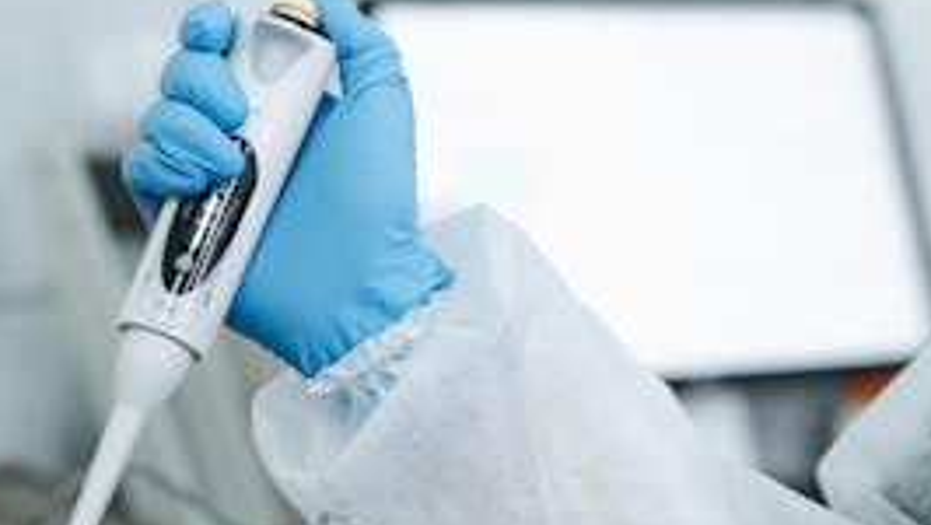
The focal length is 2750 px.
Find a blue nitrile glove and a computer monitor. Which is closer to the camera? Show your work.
Blue nitrile glove: at (323, 201), depth ≈ 111.2 cm
Computer monitor: at (687, 169), depth ≈ 192.2 cm
Depths: 111.2 < 192.2
Closer to the camera: blue nitrile glove
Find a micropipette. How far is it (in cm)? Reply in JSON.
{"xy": [190, 274], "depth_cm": 106.7}
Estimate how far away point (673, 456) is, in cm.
112.4
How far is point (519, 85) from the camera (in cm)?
187.3
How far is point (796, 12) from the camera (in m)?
2.00
